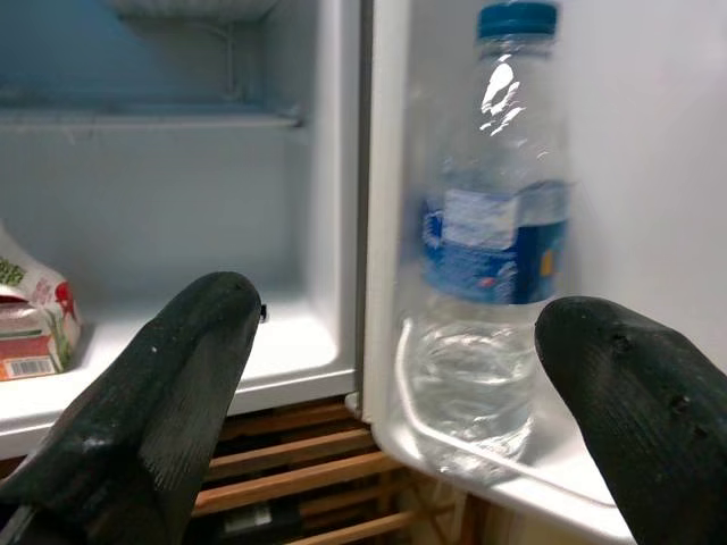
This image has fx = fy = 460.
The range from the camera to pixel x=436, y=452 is 22.9 centimeters.
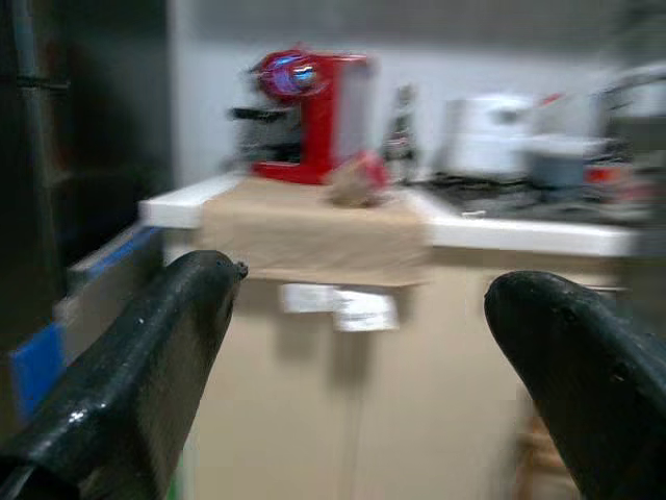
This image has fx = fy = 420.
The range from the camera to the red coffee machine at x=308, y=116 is 88.2 centimeters.
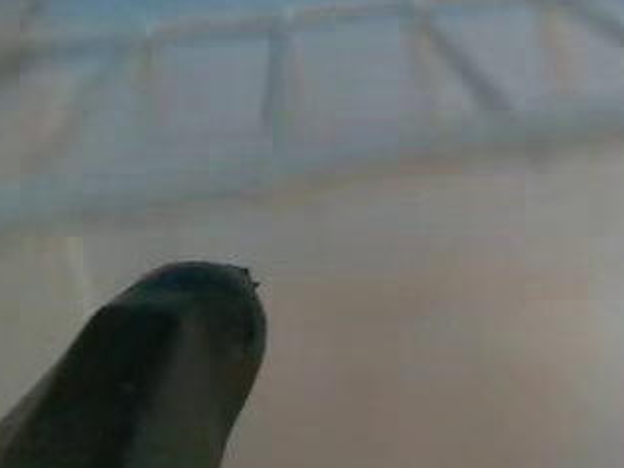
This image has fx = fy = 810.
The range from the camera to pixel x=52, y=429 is 6.7 centimeters.
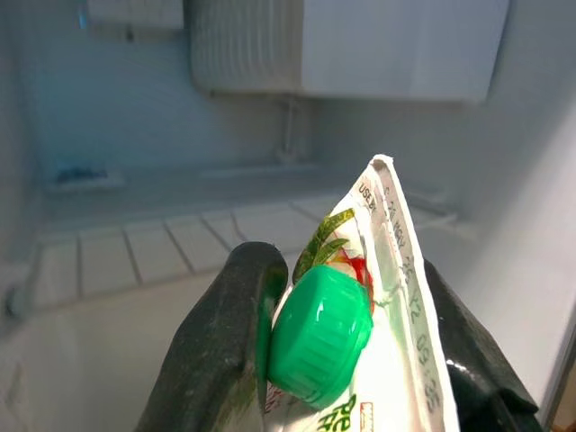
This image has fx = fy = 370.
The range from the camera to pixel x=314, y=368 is 6.9 centimeters.
